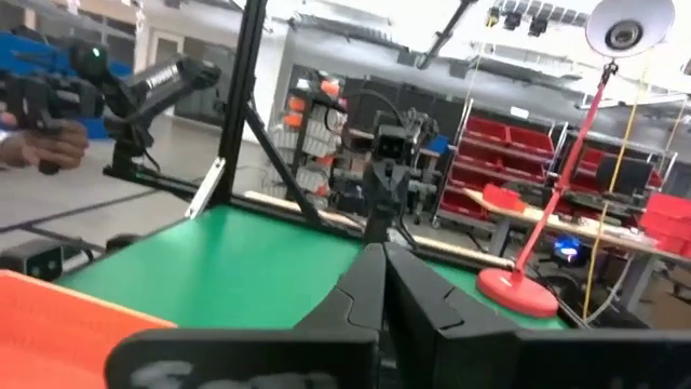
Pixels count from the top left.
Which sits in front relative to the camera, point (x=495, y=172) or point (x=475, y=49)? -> Between point (x=495, y=172) and point (x=475, y=49), the lens is nearest to point (x=495, y=172).
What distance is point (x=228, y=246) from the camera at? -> Point (x=228, y=246) has a depth from the camera of 1.9 ft.
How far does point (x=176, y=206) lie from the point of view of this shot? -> In this image, the depth of point (x=176, y=206) is roughly 9.9 ft.
